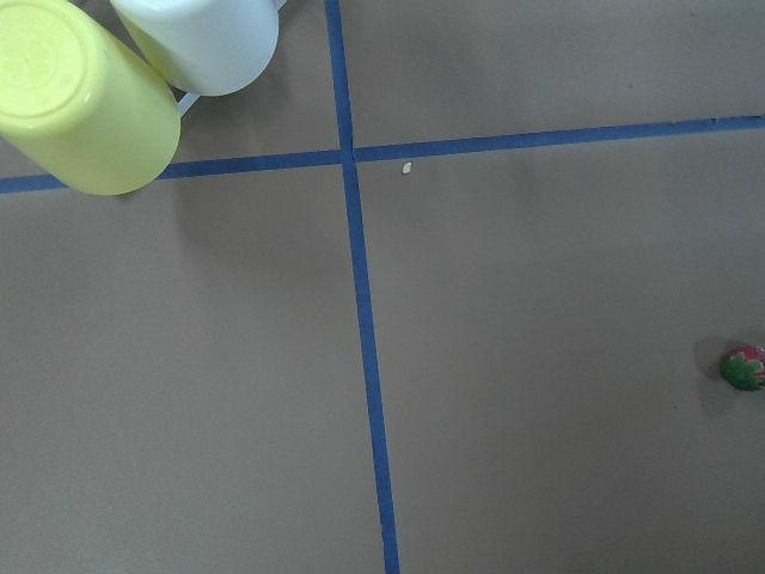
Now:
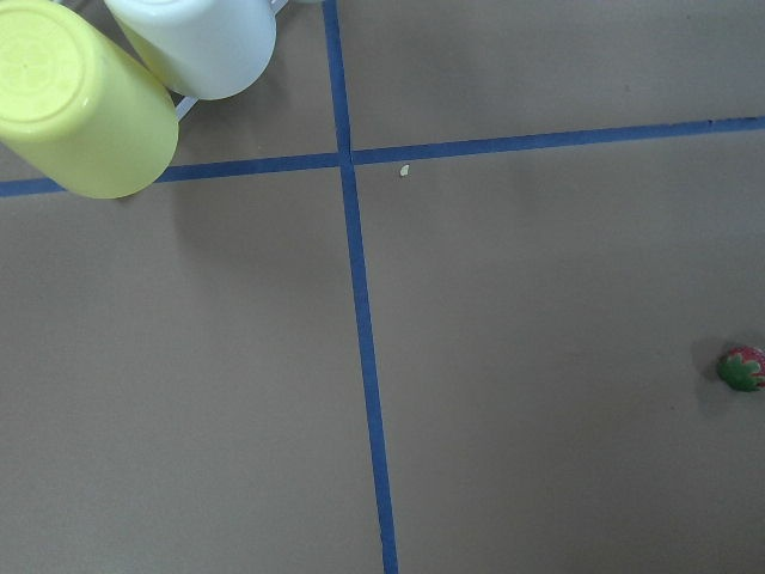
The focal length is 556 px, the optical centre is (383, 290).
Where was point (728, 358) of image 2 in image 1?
[731, 357]
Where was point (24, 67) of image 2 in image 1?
[26, 62]
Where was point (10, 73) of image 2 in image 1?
[11, 68]
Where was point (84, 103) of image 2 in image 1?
[85, 98]
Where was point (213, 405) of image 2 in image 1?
[214, 403]
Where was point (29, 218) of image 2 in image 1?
[30, 214]
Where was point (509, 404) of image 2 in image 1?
[511, 403]
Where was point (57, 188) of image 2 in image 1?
[58, 184]
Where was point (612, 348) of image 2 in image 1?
[614, 347]
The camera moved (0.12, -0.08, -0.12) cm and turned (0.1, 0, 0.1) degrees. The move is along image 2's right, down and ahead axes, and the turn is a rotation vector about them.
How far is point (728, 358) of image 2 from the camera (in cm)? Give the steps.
Match in image 1: (731, 357)
Lens distortion: small
With the camera's turn undone = (731, 357) rotated by (-0.1, 0, -0.1) degrees = (731, 357)
Disparity in x = 731 - 728 = 3 px, too small to triangulate
Depth: about 38.3 cm
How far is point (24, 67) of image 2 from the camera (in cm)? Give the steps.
Match in image 1: (26, 62)
Lens distortion: small
With the camera's turn undone = (26, 62) rotated by (-0.1, 0, -0.1) degrees = (26, 64)
Disparity in y = 64 - 67 = -3 px, too small to triangulate
Depth: about 20.6 cm
